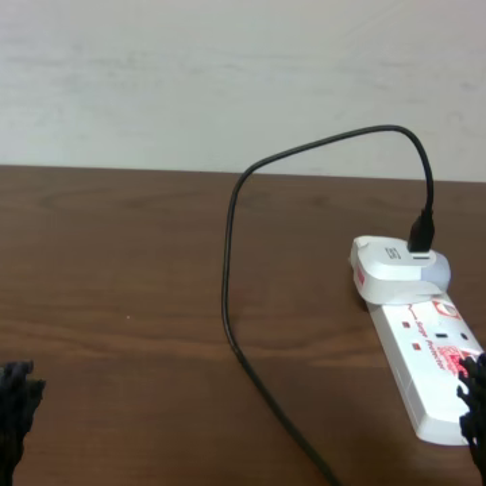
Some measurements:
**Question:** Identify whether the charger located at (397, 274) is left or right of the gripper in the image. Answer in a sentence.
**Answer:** To line up with the charger located at (397, 274), the gripper must shift right.

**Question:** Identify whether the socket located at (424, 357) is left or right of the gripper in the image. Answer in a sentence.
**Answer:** To line up with the socket located at (424, 357), the gripper must shift right.

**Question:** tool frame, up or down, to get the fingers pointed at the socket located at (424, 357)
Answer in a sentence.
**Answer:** In the gripper frame, the vertical direction toward the socket located at (424, 357) is down.

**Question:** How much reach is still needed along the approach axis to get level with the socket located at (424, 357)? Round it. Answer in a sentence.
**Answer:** The forward distance from the fingertips along the tool axis to the socket located at (424, 357) is 17 cm.

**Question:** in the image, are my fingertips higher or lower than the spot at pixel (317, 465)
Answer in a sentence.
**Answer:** In the image, the fingertips appear higher than the spot at pixel (317, 465).

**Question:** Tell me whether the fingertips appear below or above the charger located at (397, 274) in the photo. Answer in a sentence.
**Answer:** In the photo, the fingertips are below the charger located at (397, 274).

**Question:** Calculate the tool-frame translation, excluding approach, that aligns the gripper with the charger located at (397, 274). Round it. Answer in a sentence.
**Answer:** The sideways and vertical offset from the gripper's axis to the charger located at (397, 274) is 12 cm to the right and 9 cm down.

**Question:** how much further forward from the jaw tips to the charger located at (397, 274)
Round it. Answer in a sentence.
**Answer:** In the gripper's forward direction, the gap from the tips to the charger located at (397, 274) measures 22 cm.

